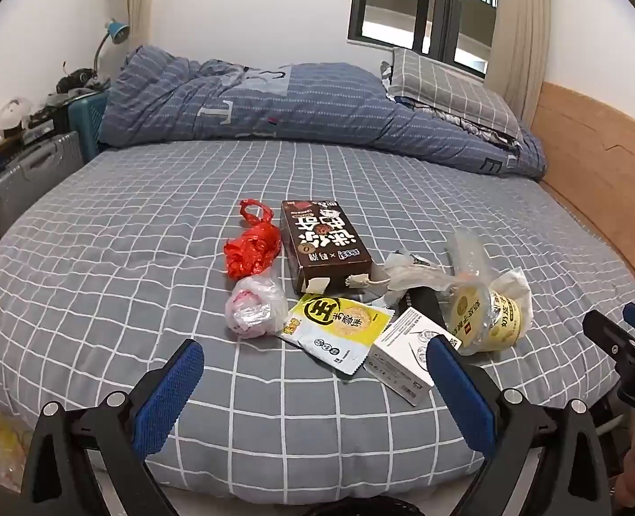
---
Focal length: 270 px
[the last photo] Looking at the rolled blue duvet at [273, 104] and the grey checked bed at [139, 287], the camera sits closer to the grey checked bed.
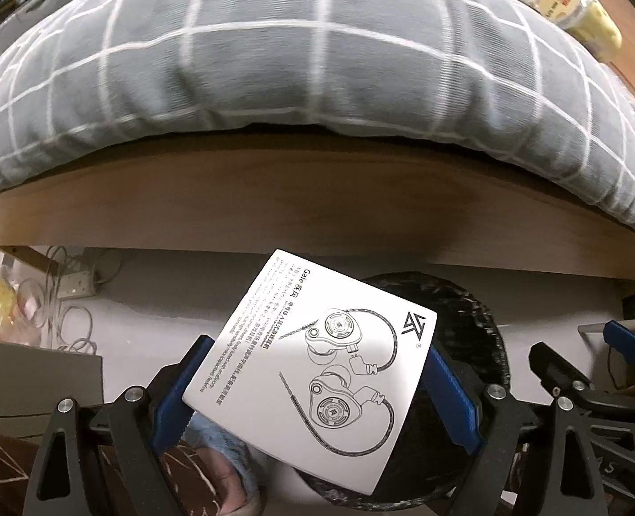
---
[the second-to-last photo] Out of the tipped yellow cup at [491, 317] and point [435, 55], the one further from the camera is point [435, 55].
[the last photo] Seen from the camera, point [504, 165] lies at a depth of 0.14 m.
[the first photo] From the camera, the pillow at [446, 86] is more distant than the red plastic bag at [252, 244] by 0.56 m.
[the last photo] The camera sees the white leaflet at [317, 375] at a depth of 0.08 m.
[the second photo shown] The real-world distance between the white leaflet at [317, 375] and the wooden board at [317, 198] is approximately 0.13 m.
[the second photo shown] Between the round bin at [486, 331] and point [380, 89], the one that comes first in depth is point [380, 89].
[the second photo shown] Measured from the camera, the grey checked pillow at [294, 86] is 0.08 m away.
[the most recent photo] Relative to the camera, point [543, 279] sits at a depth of 0.58 m.
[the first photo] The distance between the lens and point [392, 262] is 0.35 m.
